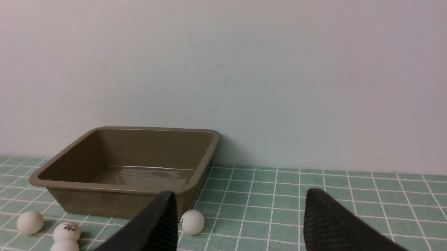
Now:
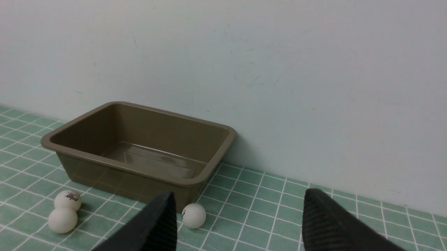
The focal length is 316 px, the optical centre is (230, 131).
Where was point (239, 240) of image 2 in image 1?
[241, 236]
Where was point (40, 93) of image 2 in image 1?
[22, 134]
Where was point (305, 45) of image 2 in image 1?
[267, 38]
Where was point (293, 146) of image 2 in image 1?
[277, 136]
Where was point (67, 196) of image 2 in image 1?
[64, 228]
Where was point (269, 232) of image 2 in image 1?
[268, 223]
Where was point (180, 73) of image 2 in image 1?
[154, 87]
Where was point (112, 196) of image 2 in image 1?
[110, 220]
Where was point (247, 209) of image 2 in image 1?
[244, 205]
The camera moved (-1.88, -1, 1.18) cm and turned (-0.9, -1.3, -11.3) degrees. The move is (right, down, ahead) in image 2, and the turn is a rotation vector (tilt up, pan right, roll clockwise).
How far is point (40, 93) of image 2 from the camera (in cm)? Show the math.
Same point in image 1: (22, 134)
Lens distortion: small
Without the rotation = (22, 134) rotated by (0.9, 1.3, 11.3) degrees = (36, 89)
Parallax in x = 36 - 40 = -4 px, too small to triangulate
Estimated depth ≈ 80.0 cm
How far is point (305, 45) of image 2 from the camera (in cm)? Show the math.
Same point in image 1: (267, 38)
Lens distortion: small
Without the rotation = (267, 38) rotated by (0.9, 1.3, 11.3) degrees = (293, 42)
Parallax in x = 293 - 305 = -12 px
Pixels from centre = 293 - 230 = 63 px
Depth = (focal length * move right - pixels from centre * move ahead) / parallax = (316 * (-1.88) - 63 * 1.18) / (-12) = (-594.08 - 74.34) / (-12) = -668.42 / (-12) = 55.7 cm
